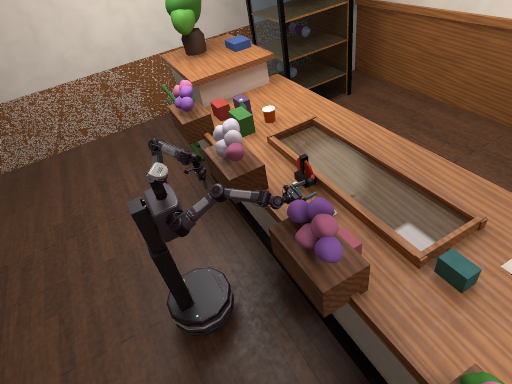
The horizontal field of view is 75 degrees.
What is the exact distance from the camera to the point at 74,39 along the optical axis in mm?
4781

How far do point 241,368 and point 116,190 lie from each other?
294.0cm

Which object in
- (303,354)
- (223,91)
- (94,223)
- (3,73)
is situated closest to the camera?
(303,354)

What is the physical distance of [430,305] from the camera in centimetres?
161.2

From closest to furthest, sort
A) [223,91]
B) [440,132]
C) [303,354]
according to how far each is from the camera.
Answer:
[303,354]
[223,91]
[440,132]

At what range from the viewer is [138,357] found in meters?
2.628

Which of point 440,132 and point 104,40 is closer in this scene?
point 440,132

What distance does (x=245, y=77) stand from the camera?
3.762 metres

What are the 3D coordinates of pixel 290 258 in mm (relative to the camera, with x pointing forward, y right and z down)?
(1732, 179, 346)

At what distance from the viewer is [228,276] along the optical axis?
3.079 m

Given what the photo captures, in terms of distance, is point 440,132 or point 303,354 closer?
point 303,354

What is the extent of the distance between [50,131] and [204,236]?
3.508m

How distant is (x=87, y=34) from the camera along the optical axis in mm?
4822

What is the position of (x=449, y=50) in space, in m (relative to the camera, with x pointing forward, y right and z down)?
(4.383, 2.545, -1.861)

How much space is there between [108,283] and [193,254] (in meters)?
0.855

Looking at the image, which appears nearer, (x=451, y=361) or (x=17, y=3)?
(x=451, y=361)

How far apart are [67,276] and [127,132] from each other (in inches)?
116.12

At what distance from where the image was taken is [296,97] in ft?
11.611

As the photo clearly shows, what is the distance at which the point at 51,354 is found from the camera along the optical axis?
9.076 feet

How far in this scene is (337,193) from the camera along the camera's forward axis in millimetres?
2211

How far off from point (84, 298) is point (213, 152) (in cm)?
193.5

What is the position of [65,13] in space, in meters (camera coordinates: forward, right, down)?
(4.581, -2.618, -2.454)

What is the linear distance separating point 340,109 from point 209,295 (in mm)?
2073
